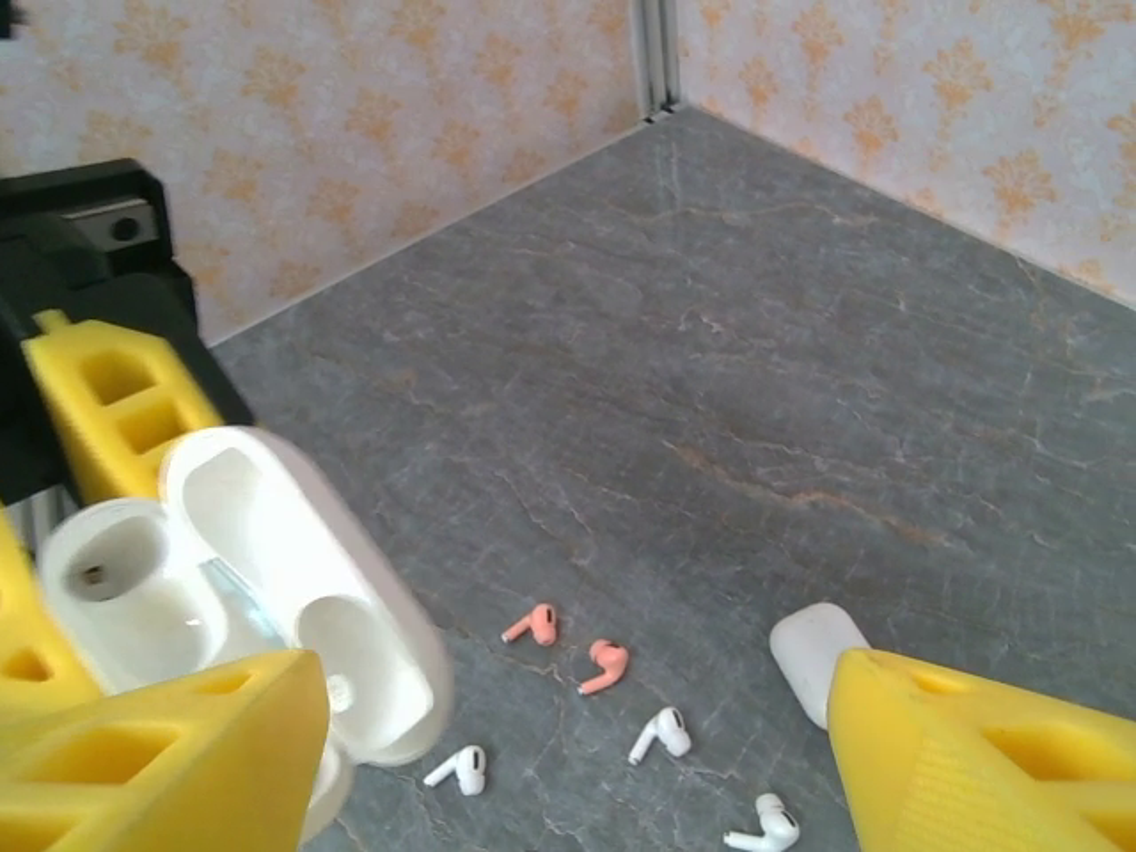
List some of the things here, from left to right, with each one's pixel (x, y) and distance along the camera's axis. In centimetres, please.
1. white earbud case: [247, 549]; 10.8 cm
2. white earbud: [469, 764]; 34.3 cm
3. pink earbud: [542, 623]; 38.6 cm
4. pink earbud: [613, 659]; 36.7 cm
5. white earbud: [668, 726]; 33.8 cm

